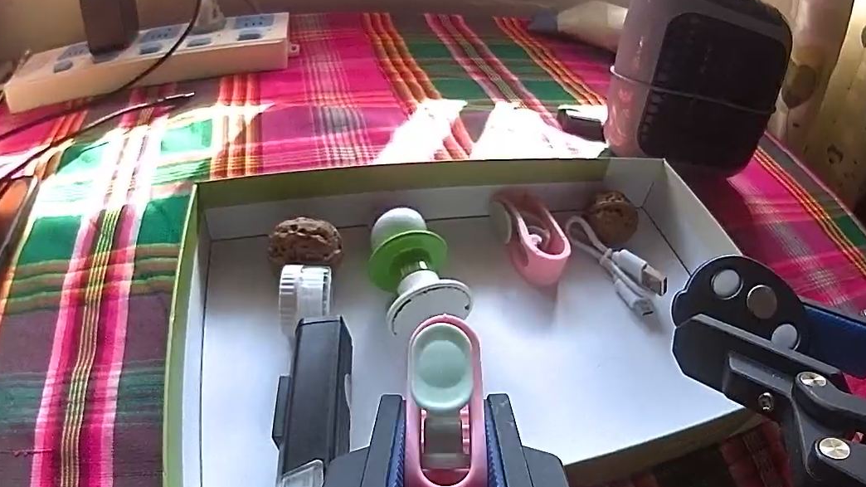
A point one quarter of the way from the walnut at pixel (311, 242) toward the pink clip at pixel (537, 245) lies on which side of the walnut, left or right? Answer: right
Measuring horizontal pixel position from the image's left edge, is the pink clip farther from that edge than the walnut? Answer: yes
